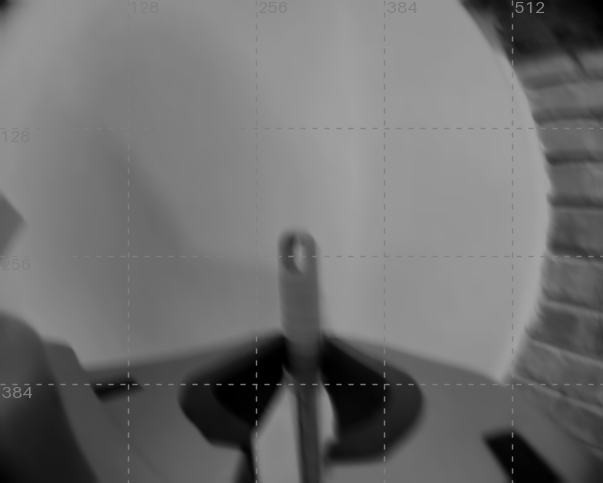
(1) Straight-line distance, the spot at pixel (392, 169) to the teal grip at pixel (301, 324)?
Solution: ~141 mm
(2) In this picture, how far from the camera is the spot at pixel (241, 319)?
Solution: ~147 mm
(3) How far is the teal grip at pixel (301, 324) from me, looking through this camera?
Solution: ~94 mm
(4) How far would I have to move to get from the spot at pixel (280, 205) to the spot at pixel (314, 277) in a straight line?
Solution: ~80 mm
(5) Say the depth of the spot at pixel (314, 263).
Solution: ~99 mm
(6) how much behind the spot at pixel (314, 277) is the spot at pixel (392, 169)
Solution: ~33 mm
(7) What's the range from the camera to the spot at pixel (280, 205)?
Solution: ~152 mm
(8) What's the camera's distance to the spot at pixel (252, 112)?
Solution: ~134 mm
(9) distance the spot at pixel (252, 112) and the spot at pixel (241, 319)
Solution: ~192 mm
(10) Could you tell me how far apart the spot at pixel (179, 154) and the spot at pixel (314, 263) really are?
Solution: ~140 mm
